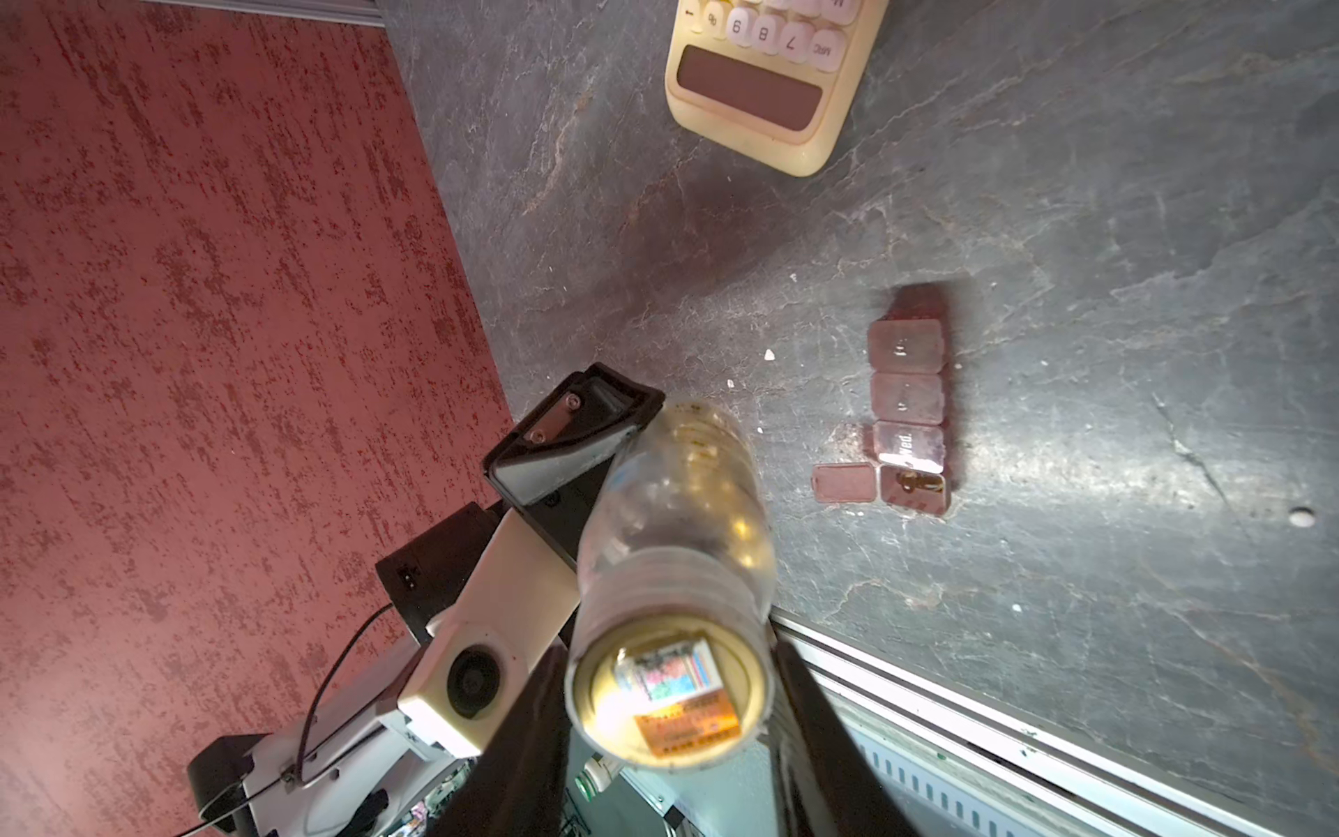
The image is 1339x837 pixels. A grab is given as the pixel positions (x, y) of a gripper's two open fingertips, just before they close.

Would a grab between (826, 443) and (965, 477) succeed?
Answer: Yes

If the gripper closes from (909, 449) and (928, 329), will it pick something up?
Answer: No

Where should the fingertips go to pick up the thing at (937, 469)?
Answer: [[868, 404], [977, 417]]

